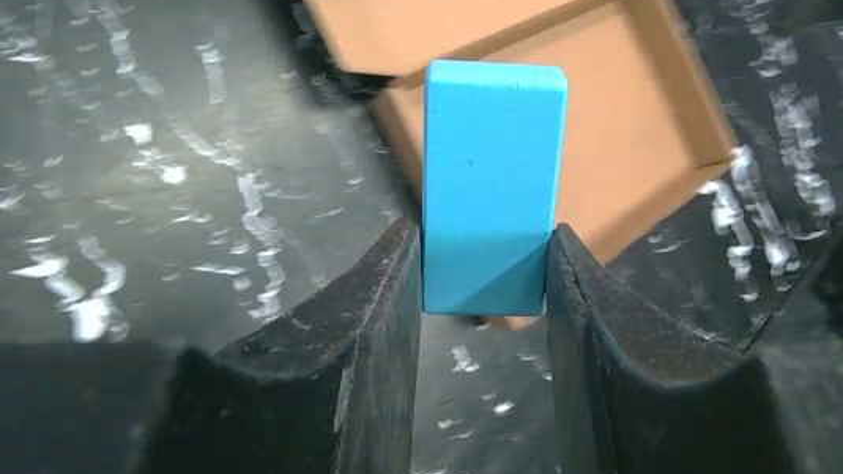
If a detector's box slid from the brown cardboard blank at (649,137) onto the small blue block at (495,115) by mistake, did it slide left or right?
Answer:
left
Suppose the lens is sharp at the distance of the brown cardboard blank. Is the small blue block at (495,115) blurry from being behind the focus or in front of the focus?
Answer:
in front of the focus
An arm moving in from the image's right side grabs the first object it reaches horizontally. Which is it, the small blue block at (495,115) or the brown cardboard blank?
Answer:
the brown cardboard blank
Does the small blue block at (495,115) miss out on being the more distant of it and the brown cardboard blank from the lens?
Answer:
yes
